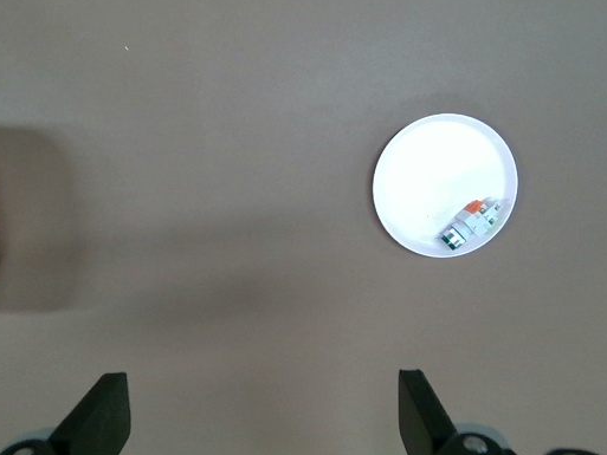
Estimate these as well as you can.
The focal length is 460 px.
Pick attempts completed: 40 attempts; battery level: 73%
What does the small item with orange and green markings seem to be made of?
Plastic or glossy packaging

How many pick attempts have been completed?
40 pick attempts have been completed.

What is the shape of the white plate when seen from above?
Round

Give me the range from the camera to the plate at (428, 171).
23.5 in

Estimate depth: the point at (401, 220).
23.9 in

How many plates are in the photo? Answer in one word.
One

